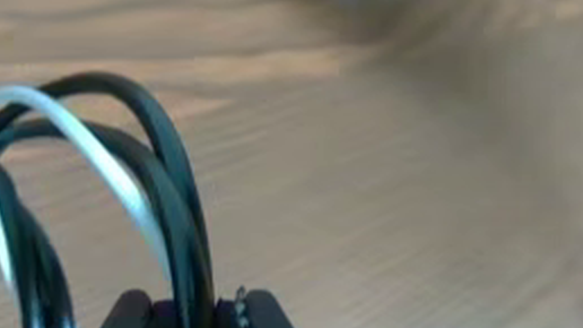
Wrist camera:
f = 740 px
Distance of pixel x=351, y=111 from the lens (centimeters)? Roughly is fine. 40
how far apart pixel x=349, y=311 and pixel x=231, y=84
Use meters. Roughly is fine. 0.12
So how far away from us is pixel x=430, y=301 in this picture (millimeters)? 412
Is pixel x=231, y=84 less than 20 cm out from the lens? no
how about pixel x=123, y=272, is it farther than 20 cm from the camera yes
